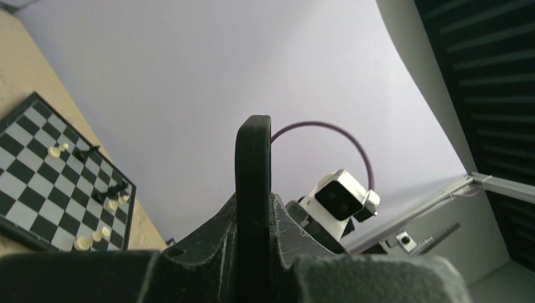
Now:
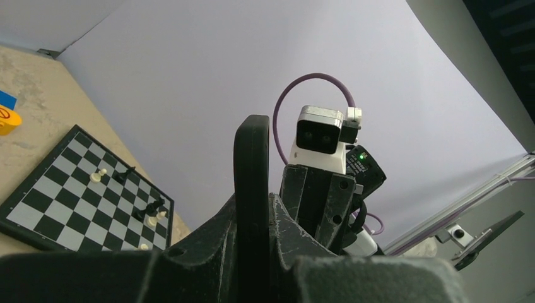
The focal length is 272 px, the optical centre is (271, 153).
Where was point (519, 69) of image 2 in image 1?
[463, 101]
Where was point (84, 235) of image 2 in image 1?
[38, 212]
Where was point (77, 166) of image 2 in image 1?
[33, 137]
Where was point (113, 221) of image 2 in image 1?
[71, 201]
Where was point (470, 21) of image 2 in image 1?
[430, 51]
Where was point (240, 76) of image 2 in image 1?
[220, 67]
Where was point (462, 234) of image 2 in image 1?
[408, 241]
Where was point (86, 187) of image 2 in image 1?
[43, 161]
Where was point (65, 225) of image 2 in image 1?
[17, 200]
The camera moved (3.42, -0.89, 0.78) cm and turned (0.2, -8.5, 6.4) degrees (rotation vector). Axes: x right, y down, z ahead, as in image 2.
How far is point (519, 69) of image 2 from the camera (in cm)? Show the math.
In image 1: (463, 101)
Lens distortion: small
With the camera's turn undone = (463, 101) rotated by (-0.2, 8.5, -6.4) degrees = (522, 69)
Parallax in x = 522 - 519 = 3 px, too small to triangulate
Depth by eye ~ 203.6 cm
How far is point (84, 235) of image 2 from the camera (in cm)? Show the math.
In image 1: (38, 212)
Lens distortion: small
With the camera's turn undone = (38, 212) rotated by (-0.2, 8.5, -6.4) degrees = (107, 228)
Parallax in x = 107 - 84 = 23 px
Pixels from centre = 107 - 271 = -164 px
Depth = (focal length * move right - pixels from centre * move ahead) / parallax = (272 * 3.42 - (-164) * 0.78) / 23 = (930.24 - (-127.92)) / 23 = 1058.16 / 23 = 46.0 cm
